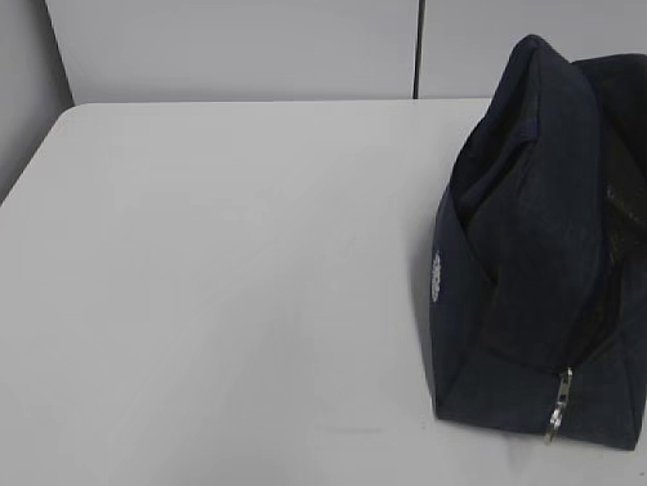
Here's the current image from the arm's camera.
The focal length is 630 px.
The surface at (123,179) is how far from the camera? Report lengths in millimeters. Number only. 553
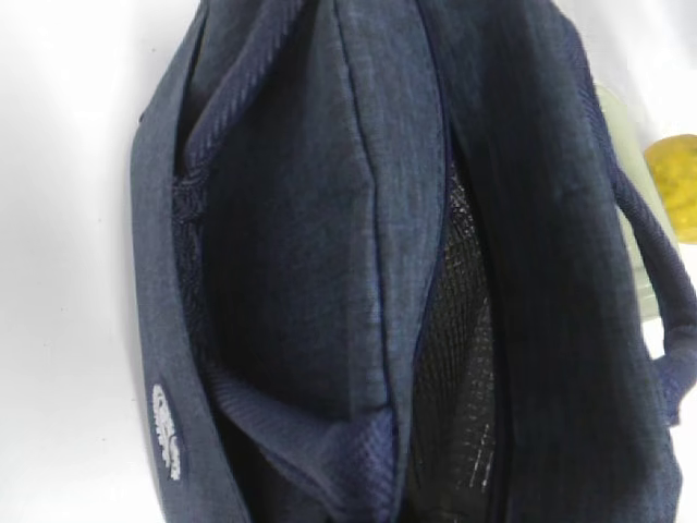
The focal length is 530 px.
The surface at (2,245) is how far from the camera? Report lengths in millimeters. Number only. 235
